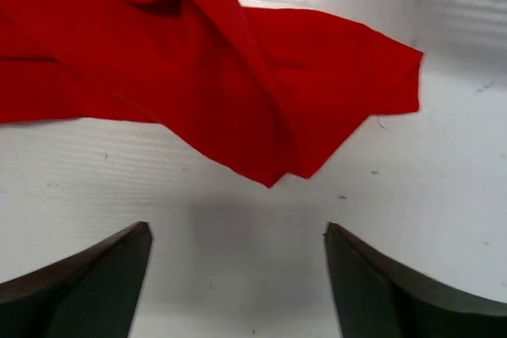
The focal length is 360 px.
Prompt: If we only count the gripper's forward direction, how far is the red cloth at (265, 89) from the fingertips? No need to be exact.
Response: About 0.04 meters

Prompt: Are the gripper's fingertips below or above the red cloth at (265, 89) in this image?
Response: Below

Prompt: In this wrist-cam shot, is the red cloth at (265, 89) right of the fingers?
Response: Yes

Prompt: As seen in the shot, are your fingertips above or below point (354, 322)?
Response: Above

